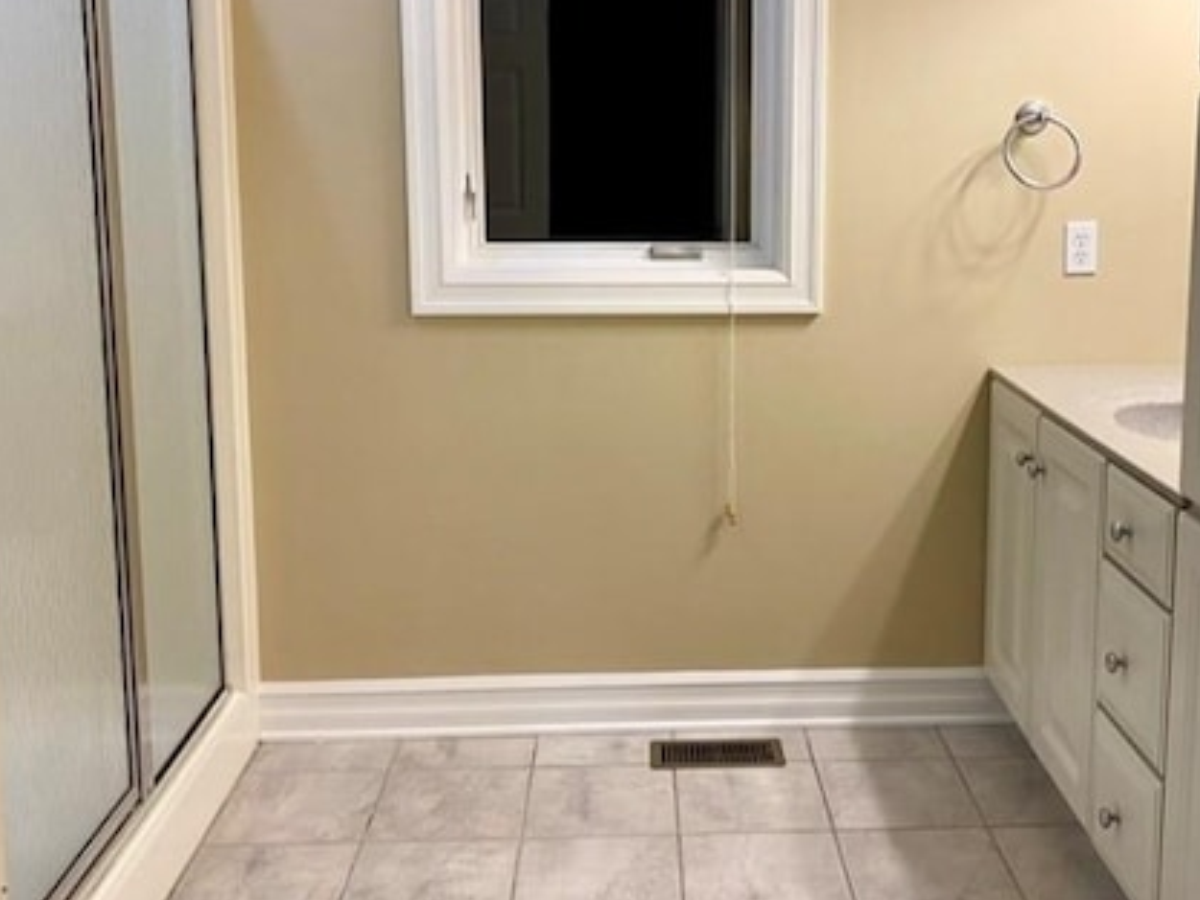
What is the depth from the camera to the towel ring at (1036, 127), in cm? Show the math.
Edges: (1041, 101), (1041, 193)
Physical span across the line of sight ≈ 20.4 cm
Apparent span = 193 - 101 = 92 px
Focal length ≈ 1240 px
Distance from the camera = focal length × physical span / apparent span = 1240 × 20.4 / 92 = 275.0 cm
